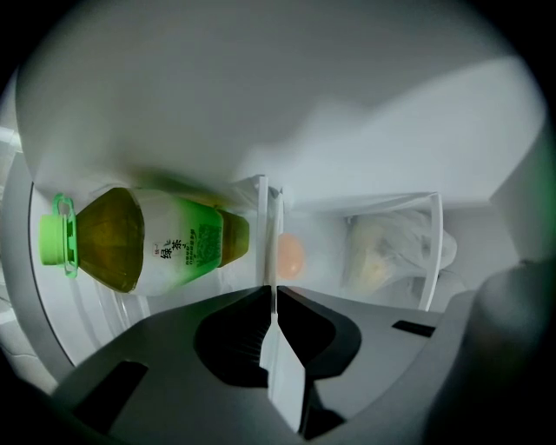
How far off is the white plastic bag seen at (387, 252) from whoever took this picture? Answer: ~249 mm
How far off is point (161, 281) from whoever took this picture? Answer: ~74 mm
How far off is point (387, 275) from whoever took this picture? Answer: ~249 mm
How far off is point (328, 258) from whoever took this picture? Answer: ~372 mm
How far off is point (229, 277) from whoever took this picture? Answer: ~367 mm
